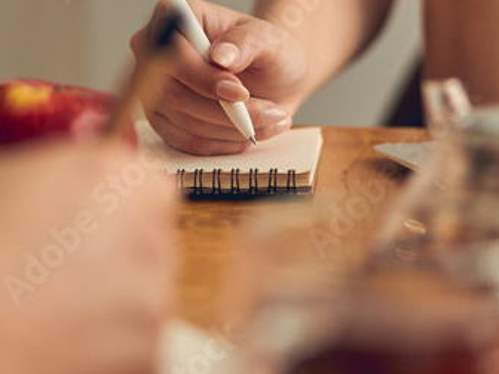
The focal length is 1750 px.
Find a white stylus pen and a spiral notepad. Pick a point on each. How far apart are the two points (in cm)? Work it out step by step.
White stylus pen: pixel (174, 0), depth ≈ 99.6 cm
Spiral notepad: pixel (241, 168), depth ≈ 101.8 cm
Difference in the image plane ≈ 10.2 cm
Depth difference = 101.8 − 99.6 = 2.2 cm
Distance = √(difference in the image plane² + depth difference²) = √(10.2² + 2.2²) = 10.4 cm
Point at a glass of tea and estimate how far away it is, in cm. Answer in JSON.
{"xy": [394, 367], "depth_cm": 53.8}
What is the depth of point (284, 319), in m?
0.547
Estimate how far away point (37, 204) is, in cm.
58.2
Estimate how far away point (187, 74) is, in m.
1.085
